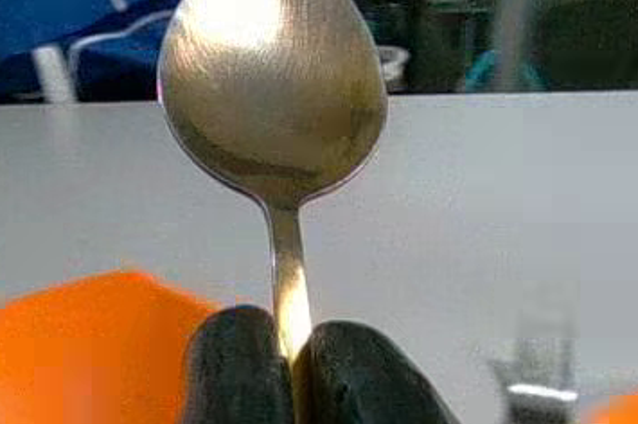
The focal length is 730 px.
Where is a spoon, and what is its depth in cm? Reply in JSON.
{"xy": [272, 78], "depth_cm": 13.0}
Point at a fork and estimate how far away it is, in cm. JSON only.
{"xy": [540, 372], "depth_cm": 32.1}
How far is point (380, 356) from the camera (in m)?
0.082
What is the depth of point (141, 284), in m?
0.316
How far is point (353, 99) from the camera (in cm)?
13.2
